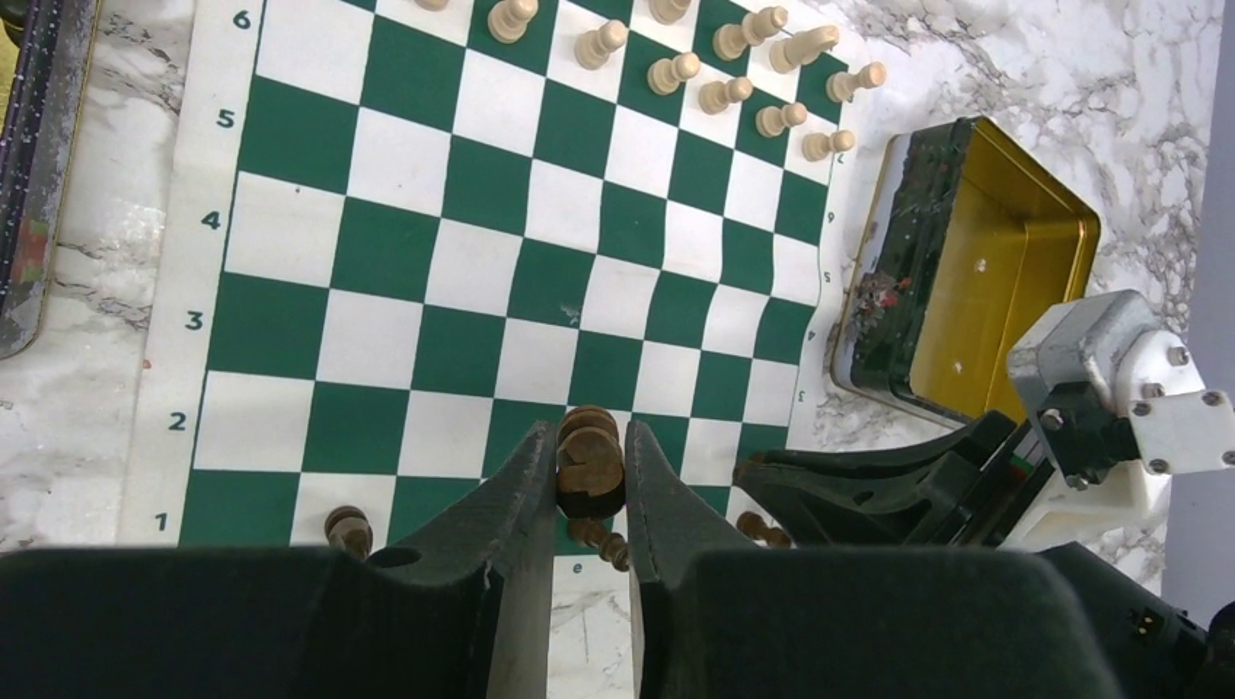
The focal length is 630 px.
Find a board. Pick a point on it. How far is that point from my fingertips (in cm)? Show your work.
Where the fingertips would meet: pixel (592, 436), depth: about 14.9 cm
Board: pixel (487, 243), depth: about 27.6 cm
Ahead = object depth - fingertip depth = 27.6 - 14.9 = 12.7 cm
Right of the fingertips: about -5.2 cm
Down from the fingertips: about -6.8 cm
Straight-line distance = sqrt(ahead^2 + right^2 + down^2) = sqrt(12.7^2 + (-5.2)^2 + (-6.8)^2) = 15.3 cm
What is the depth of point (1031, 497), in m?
0.195
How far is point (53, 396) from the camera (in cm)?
20.8
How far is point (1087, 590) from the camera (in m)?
0.205
